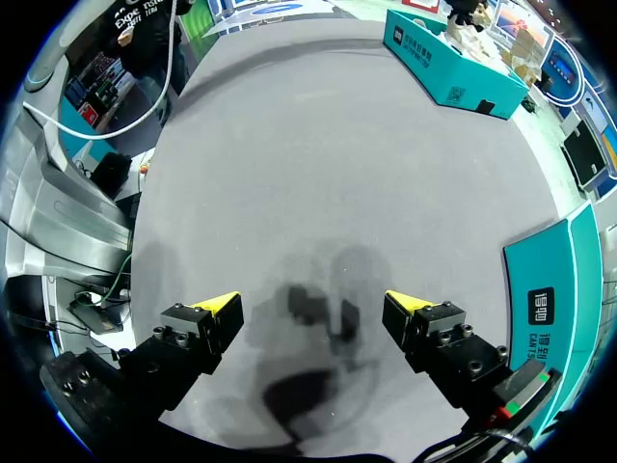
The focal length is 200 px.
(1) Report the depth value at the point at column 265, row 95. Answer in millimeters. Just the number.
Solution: 353
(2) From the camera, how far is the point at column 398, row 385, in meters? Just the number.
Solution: 0.179
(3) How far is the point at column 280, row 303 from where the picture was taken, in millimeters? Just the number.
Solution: 226
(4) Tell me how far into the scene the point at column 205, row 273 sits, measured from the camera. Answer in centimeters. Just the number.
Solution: 24.2
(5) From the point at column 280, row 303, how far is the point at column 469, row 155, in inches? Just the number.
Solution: 15.8
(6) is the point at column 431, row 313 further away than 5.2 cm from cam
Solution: yes
